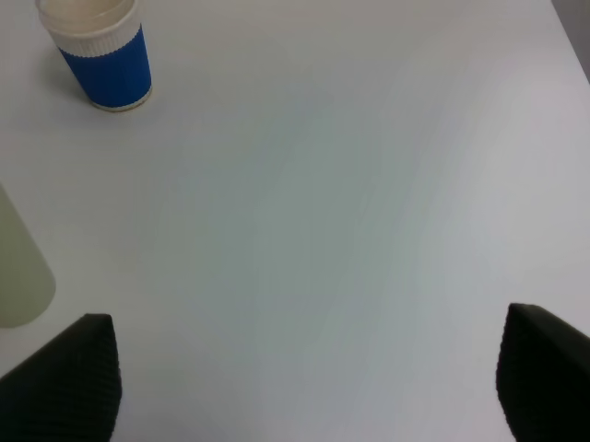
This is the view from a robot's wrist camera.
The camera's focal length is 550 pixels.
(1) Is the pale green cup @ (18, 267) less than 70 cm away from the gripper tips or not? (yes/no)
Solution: Yes
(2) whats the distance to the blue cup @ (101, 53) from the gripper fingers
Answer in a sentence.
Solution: Measured from the fingertips, the blue cup @ (101, 53) is 377 mm away.
